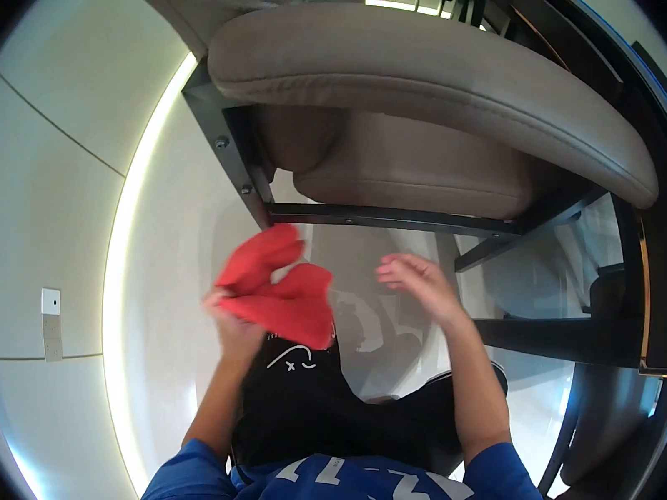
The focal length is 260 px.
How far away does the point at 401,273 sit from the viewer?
1.175ft

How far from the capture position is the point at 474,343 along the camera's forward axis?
12.02 inches

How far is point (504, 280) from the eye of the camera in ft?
2.414

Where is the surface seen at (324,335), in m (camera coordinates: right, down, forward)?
(-0.012, 0.114, 0.328)

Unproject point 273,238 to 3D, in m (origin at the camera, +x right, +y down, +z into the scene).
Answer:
(-0.091, -0.017, 0.383)

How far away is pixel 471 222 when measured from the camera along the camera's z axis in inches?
15.36

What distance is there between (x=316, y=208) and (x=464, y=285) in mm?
610

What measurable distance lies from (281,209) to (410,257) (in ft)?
0.696

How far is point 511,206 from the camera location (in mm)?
328

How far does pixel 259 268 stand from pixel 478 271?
70.7cm

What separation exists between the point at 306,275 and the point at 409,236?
502mm

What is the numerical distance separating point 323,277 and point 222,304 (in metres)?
0.181

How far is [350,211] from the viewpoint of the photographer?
0.386 metres

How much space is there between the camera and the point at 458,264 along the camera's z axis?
2.477ft

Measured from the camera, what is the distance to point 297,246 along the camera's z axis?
1.366 ft

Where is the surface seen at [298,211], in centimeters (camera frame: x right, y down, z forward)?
(-5.3, -5.8, 38.5)

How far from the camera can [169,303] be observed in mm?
753
